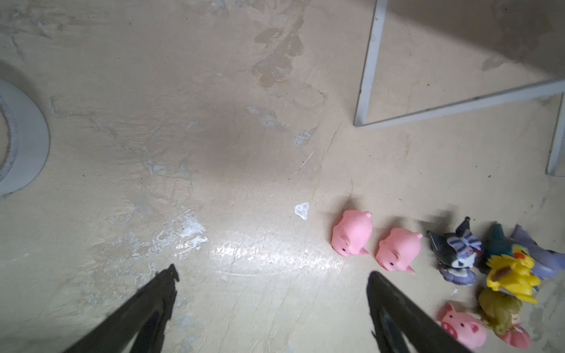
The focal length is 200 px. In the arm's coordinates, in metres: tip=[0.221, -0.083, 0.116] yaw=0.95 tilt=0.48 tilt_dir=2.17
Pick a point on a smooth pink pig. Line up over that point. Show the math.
Smooth pink pig: pixel (465, 327)
Spot straight below the gripper: (250, 223)
Offset right in the image ≈ 0.238 m
Offset up in the image ≈ -0.115 m
Image right, in the arm's axes = (cos(yaw), sin(yaw)) = (cos(0.95), sin(0.95)) = (0.582, 0.813)
Image up, in the arm's axes = (-sin(yaw), cos(yaw)) = (-0.813, 0.582)
Move = offset right × image right + offset up × image up = 0.238 × (0.582, 0.813) + (-0.115) × (-0.813, 0.582) = (0.232, 0.127) m
New position = tip + move = (0.221, -0.083) + (0.232, 0.127) = (0.453, 0.044) m
Length of the move = √(0.232² + 0.127²) = 0.264 m
Lined up before the move (within 0.02 m)? 0.264 ≥ 0.02, so no
